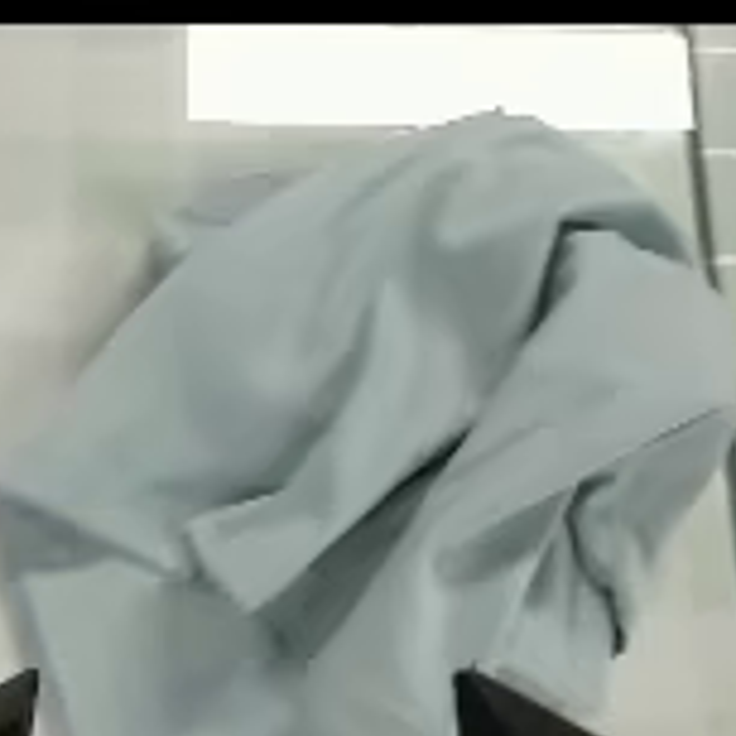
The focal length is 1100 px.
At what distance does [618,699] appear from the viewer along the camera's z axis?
0.432 m

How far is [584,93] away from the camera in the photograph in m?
0.519

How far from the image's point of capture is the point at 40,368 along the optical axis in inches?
16.21

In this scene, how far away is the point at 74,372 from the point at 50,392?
1.2 cm

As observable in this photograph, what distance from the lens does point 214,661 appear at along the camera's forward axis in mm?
388

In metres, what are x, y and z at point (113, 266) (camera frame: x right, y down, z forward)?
(-0.100, -0.040, 0.433)

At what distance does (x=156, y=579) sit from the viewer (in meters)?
0.392

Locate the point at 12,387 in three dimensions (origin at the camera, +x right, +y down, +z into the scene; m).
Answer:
(-0.134, 0.006, 0.406)

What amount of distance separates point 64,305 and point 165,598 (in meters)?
0.121

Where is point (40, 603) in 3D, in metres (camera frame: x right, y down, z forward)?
(-0.117, 0.084, 0.380)

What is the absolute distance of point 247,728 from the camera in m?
0.383

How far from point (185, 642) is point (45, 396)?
0.351 ft

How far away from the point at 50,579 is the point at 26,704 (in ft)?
0.716

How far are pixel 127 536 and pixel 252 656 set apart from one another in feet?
0.208

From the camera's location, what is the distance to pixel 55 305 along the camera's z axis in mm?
421

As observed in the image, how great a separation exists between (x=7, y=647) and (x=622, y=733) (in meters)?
0.237

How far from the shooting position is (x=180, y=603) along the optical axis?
0.391 meters

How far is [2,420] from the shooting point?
40.0cm
